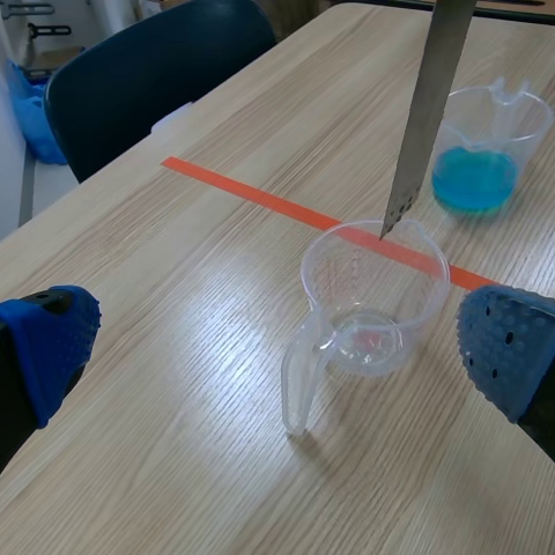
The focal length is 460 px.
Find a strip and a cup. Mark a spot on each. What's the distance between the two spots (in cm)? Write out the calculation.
Strip: at (399, 253), depth ~ 33.8 cm
Cup: at (491, 127), depth ~ 44.5 cm
Difference in the image plane ~ 18.6 cm
Depth difference = 44.5 - 33.8 = 10.7 cm
Straight-line distance = sqrt(difference in the image plane**2 + depth difference**2) = sqrt(18.6**2 + 10.7**2) = 21.5 cm
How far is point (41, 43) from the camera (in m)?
2.330
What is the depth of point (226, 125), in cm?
59.8
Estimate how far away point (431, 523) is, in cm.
27.2
